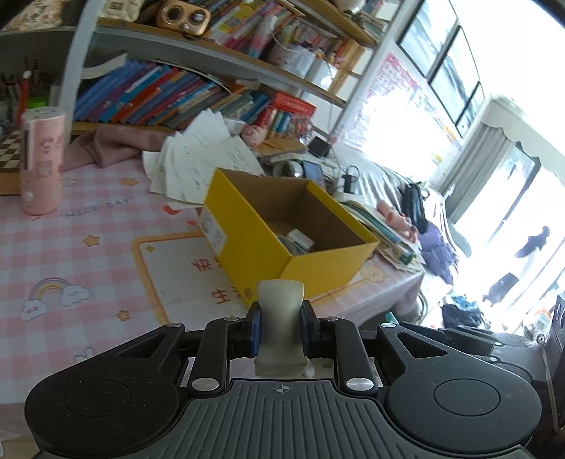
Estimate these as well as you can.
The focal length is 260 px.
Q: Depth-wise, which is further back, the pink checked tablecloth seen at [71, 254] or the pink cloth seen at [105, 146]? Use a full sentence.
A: Comparing the pink cloth seen at [105, 146] and the pink checked tablecloth seen at [71, 254], the more distant object is the pink cloth.
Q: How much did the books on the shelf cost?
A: I can't tell what the books cost from a photo.
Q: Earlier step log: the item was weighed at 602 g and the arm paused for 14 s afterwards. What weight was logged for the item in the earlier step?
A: The logged weight was 602 g.
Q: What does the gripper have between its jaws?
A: It seems to be holding a pale, whitish cylindrical object upright between its black jaws.
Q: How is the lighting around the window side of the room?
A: Very bright and overexposed.
